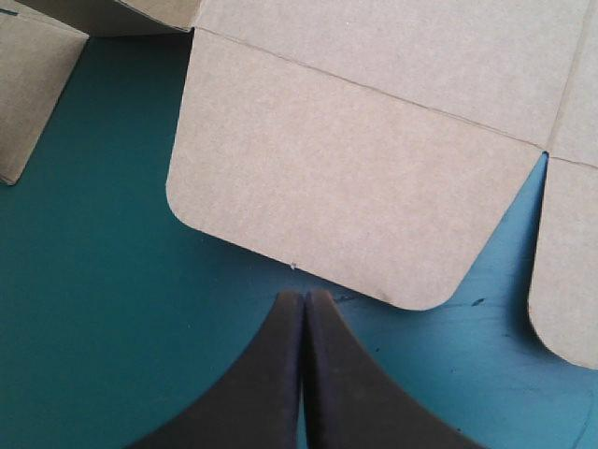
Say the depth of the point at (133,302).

9.5 inches.

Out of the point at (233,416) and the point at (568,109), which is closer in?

The point at (233,416).

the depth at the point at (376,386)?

3.0 inches.

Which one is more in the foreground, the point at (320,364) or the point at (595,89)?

The point at (320,364).

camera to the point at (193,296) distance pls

9.2 inches.

